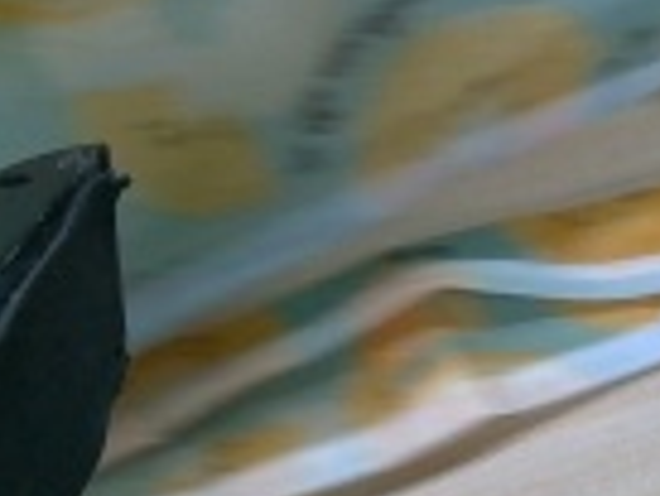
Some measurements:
Q1. How far back from the lens is pixel 575,445? No need to be exact.
A1. 180 mm or so.

Q2. Along the viewing direction, how far away is pixel 387,397? No need to be exact.
A2. About 182 mm.

Q3. Report the depth value at pixel 445,416. No need to be exact.
A3. Roughly 181 mm from the viewpoint.

Q4. Depth of pixel 373,406 from the viewer? No need to be exact.
A4. Close to 181 mm.

Q5. How far away from the viewer does pixel 469,185 sit? No need to be exact.
A5. Somewhere near 199 mm.

Q6. What is the distance between the camera and pixel 214,281? No need to be exact.
A6. It's roughly 183 mm from the lens.

